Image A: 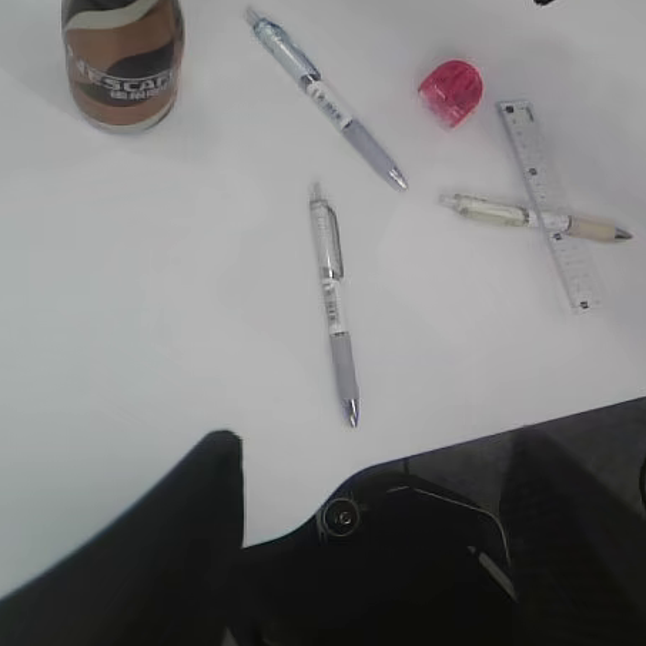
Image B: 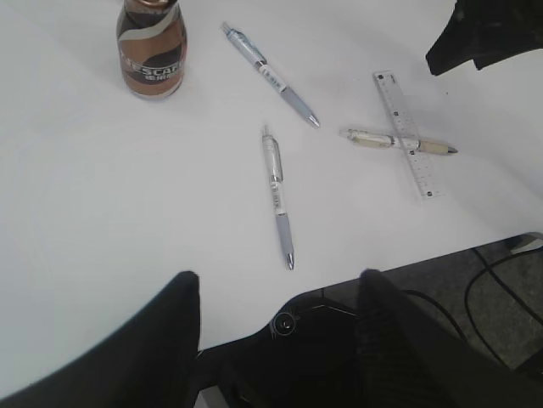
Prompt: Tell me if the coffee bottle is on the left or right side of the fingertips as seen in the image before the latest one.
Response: Left.

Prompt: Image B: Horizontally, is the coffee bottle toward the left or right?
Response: Left.

